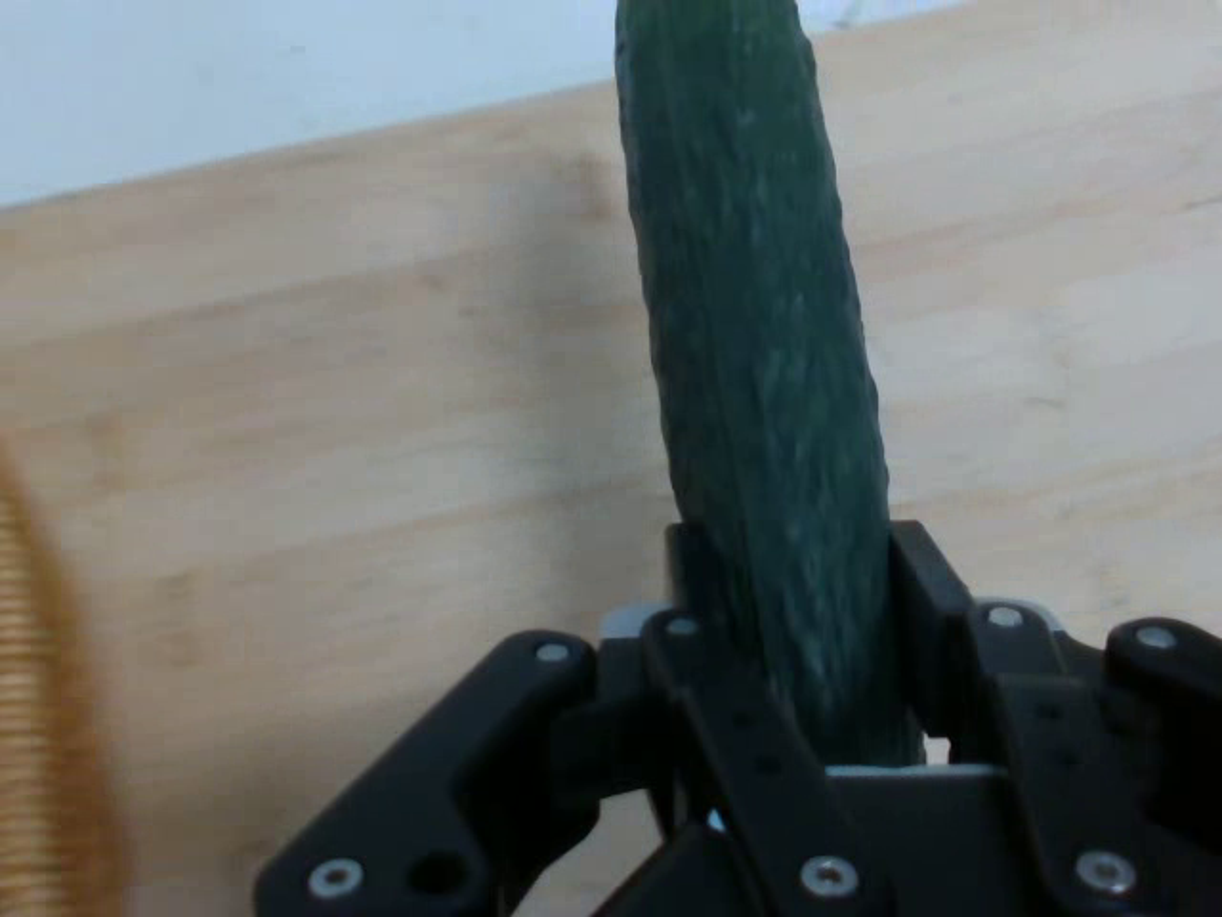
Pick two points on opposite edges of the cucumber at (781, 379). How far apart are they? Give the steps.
Actual size ≈ 3.3 cm
Endpoints: (660, 396), (870, 368)
Size in pixels = √((870 - 660)² + (396 - 368)²) = 212 px
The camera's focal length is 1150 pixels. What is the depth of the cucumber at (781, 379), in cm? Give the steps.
Distance from the camera = focal length · actual size / size in pixels = 1150 · 3.3 / 212 = 17.9 cm
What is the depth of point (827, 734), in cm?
16.6
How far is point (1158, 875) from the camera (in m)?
0.092
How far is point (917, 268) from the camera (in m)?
0.308
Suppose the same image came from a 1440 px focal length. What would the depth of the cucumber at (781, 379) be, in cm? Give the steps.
Distance from the camera = focal length · actual size / size in pixels = 1440 · 3.3 / 212 = 22.4 cm
